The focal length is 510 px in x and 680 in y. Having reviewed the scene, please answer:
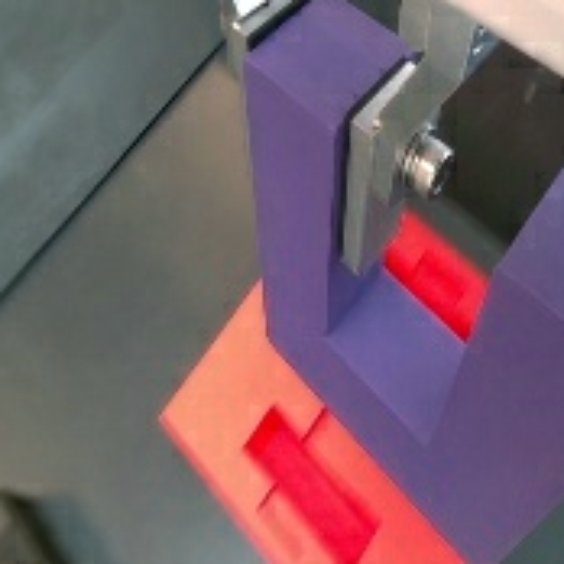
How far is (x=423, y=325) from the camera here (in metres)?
0.163

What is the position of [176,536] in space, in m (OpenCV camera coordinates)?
(-0.087, 0.159, 0.417)

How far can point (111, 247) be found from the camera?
0.518m

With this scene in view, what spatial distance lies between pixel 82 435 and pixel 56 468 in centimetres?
3.0

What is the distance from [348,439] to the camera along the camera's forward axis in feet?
1.251

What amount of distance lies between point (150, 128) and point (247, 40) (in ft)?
1.528

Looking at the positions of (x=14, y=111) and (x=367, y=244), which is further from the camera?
(x=14, y=111)

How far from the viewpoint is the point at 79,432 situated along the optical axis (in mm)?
457

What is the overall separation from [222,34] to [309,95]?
512 mm

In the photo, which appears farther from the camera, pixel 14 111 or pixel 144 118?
pixel 144 118

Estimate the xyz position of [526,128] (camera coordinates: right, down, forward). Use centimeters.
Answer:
(19.7, -9.3, 40.2)

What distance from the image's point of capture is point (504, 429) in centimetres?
11.6

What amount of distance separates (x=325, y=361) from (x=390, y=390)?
2.5 cm

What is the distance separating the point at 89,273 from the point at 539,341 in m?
0.482

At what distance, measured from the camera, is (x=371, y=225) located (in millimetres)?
129

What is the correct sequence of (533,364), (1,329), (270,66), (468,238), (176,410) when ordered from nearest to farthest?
(533,364), (270,66), (176,410), (468,238), (1,329)

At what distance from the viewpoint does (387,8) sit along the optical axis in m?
0.444

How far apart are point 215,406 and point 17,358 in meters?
0.225

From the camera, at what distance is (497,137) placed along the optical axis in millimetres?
424

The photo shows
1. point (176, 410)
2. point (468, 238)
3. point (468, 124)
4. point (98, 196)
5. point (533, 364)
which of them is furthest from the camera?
point (98, 196)

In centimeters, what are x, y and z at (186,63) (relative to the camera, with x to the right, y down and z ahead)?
(-10.7, -18.4, 57.3)

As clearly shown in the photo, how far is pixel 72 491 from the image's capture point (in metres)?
0.440

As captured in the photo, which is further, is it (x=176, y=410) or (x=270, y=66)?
(x=176, y=410)
